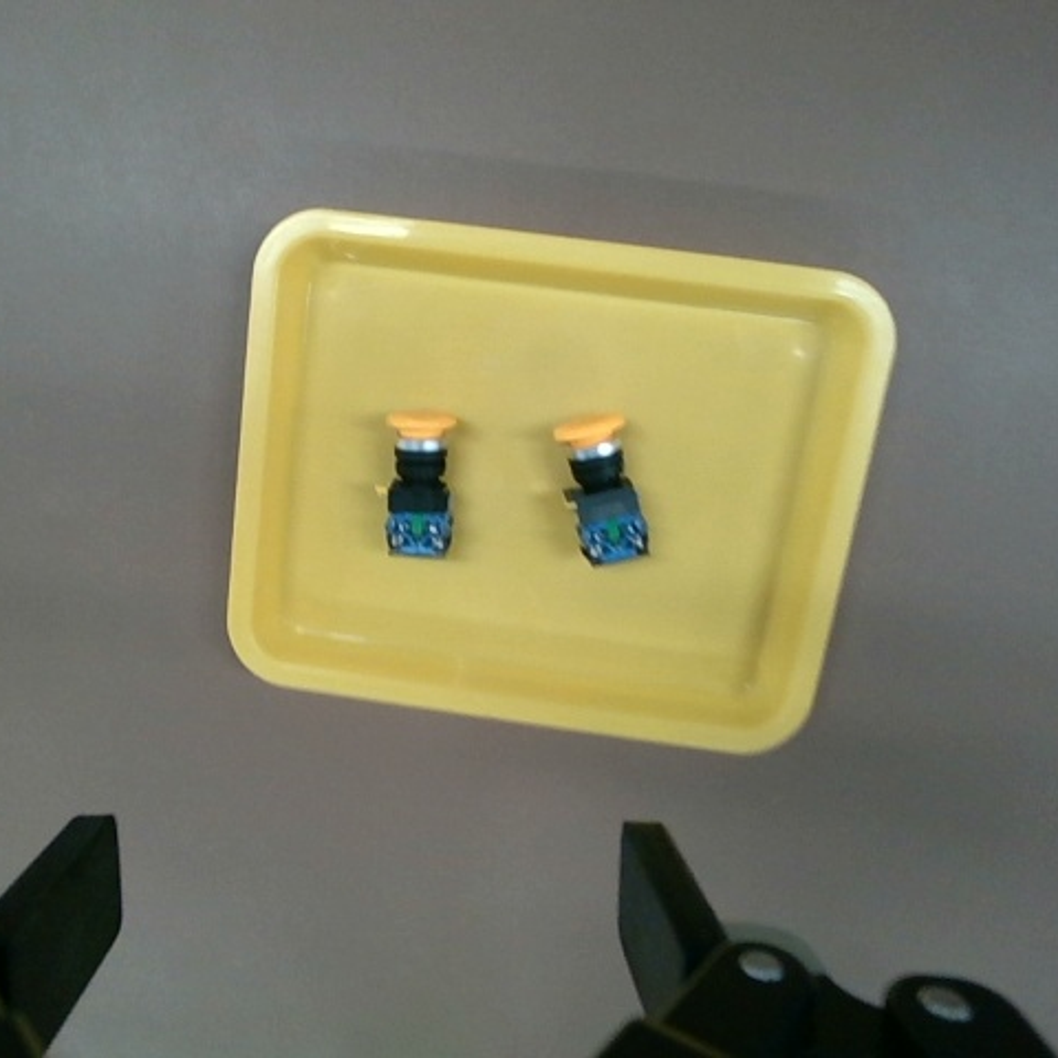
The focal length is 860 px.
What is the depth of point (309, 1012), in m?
0.573
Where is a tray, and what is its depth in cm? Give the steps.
Position in the image: (746, 369)
Edge pixels: (240, 439), (854, 521)
Apparent size = √((854 − 240)² + (521 − 439)²) = 619 px
Real size ≈ 33.2 cm
Depth = focal length × real size / apparent size = 860 × 33.2 / 619 = 46.1 cm
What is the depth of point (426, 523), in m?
0.462
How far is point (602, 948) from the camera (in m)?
0.543
